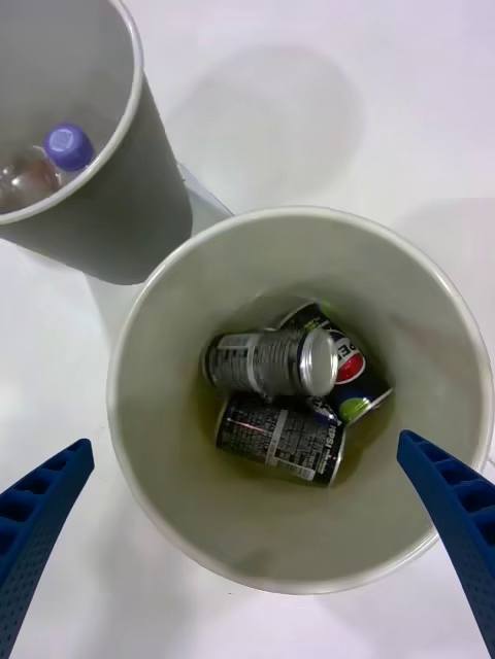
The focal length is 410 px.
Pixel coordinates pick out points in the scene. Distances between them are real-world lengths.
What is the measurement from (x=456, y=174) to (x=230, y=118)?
27.6 cm

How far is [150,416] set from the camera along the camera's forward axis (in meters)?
0.27

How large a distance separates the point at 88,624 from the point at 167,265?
0.41 metres

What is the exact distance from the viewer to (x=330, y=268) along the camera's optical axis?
0.29 m

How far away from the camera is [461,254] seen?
17.24 inches

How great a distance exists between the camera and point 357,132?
0.48 metres

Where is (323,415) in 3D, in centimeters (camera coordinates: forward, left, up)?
(33.9, -6.7, -7.0)

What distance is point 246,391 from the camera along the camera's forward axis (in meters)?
0.34

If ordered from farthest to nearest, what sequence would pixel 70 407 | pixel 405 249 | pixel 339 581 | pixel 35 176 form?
pixel 70 407 > pixel 35 176 > pixel 405 249 > pixel 339 581

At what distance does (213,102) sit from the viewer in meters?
0.51

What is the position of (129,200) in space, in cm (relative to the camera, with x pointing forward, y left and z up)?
(30.9, 8.7, 10.1)

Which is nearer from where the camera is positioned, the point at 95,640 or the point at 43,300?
the point at 95,640

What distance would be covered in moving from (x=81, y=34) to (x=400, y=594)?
0.56 m

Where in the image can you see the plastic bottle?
(42,165)

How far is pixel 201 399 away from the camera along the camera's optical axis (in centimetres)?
35.6

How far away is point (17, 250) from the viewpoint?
0.51 m

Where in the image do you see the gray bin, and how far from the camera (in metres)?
(124, 206), 0.309 metres

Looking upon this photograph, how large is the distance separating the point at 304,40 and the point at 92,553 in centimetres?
66.7

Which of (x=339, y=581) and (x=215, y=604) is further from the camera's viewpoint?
(x=215, y=604)

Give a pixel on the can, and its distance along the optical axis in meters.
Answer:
(273, 362), 0.302 meters
